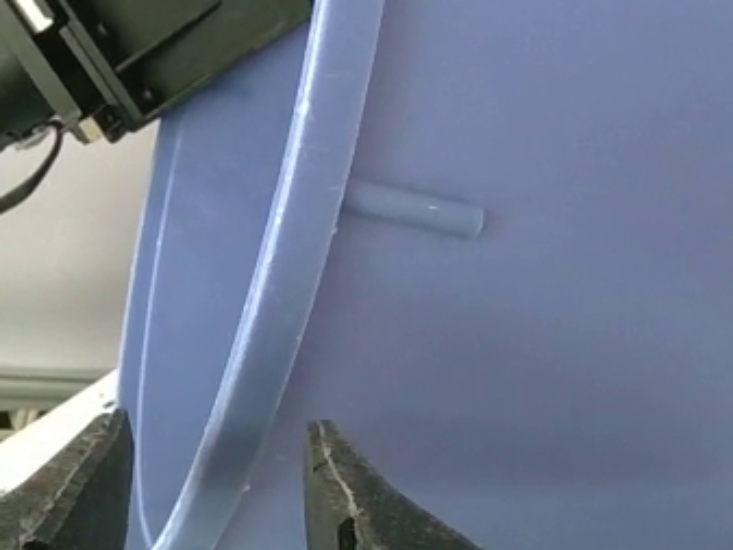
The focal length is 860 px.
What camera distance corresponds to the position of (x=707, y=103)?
17.7 cm

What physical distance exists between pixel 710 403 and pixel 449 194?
0.076 metres

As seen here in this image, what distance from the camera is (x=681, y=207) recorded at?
175 mm

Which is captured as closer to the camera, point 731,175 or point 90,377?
point 731,175

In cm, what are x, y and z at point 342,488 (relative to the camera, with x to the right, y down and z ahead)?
(-0.3, 2.6, 10.4)

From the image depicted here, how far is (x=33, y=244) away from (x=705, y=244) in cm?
68.5

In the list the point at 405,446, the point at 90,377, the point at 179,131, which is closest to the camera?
the point at 405,446

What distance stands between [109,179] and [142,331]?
0.470 meters

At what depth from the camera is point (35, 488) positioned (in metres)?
0.099

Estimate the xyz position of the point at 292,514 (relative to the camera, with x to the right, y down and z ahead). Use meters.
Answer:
(-0.015, 0.047, 0.165)

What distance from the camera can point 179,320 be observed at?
1.065 feet

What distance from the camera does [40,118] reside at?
1.142 feet

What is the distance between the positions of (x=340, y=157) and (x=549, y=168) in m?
0.041

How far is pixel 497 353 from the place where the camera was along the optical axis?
6.42 inches

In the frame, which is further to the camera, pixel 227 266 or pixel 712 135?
pixel 227 266

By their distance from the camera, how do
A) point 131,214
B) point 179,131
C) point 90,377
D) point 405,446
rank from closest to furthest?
1. point 405,446
2. point 179,131
3. point 131,214
4. point 90,377

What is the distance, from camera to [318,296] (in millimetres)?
149

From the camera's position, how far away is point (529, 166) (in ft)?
0.527

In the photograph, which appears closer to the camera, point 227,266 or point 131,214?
point 227,266

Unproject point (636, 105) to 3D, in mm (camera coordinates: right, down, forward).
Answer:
(50, -32, 170)

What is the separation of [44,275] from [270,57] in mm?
518

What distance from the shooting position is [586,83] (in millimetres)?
167

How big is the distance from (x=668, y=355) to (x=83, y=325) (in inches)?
29.11
